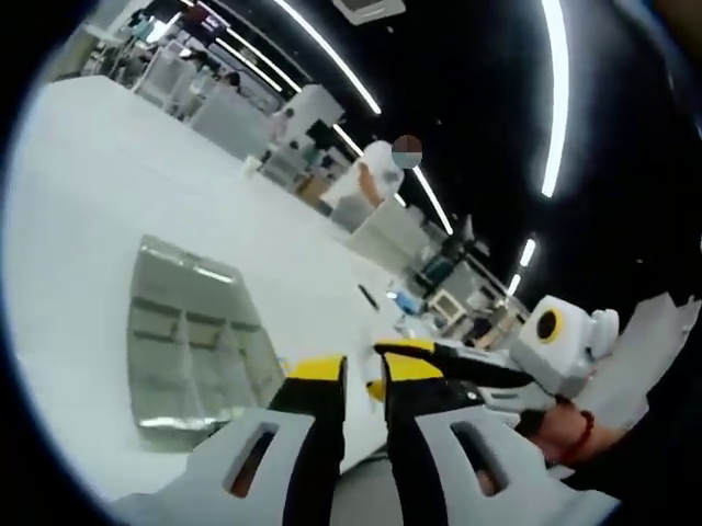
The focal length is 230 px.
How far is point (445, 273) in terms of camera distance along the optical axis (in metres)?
2.08

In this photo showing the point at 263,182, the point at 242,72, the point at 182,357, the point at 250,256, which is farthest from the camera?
the point at 242,72

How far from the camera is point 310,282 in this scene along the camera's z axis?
1.852 feet

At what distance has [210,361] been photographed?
0.20 m

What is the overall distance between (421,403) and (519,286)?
20.594 feet

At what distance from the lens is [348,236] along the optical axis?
1.55 meters

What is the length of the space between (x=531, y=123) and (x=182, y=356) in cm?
320.1

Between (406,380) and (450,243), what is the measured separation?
2.21 m

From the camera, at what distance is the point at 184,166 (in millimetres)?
464

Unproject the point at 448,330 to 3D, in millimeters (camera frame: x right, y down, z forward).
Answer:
(487, 418, 1193)

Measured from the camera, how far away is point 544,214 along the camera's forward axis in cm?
279.9

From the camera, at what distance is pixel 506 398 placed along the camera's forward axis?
0.11 meters

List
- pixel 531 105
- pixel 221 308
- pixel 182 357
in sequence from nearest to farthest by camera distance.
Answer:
1. pixel 182 357
2. pixel 221 308
3. pixel 531 105

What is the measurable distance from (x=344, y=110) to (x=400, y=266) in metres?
5.03

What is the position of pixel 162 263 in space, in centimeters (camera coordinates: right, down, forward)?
(-24.6, 1.0, 21.2)

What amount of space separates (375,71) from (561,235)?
4.11 metres

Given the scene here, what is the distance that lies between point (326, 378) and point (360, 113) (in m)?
5.83

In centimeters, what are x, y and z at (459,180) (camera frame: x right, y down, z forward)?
(197.2, -151.2, 422.8)

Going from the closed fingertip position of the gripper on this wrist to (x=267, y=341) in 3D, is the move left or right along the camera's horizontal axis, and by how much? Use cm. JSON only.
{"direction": "left", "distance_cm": 10.6}

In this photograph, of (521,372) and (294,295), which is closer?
(521,372)

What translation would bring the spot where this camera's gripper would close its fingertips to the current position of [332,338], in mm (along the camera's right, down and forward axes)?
(-52, 111, 312)

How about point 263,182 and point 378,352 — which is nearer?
point 378,352

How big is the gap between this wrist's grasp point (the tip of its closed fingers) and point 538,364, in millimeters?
142

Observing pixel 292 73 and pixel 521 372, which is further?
pixel 292 73

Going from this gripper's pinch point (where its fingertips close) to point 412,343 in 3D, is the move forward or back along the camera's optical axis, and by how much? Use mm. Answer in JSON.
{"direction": "forward", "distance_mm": 53}

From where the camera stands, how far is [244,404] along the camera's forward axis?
0.615ft

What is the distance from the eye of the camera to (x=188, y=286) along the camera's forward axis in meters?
0.23
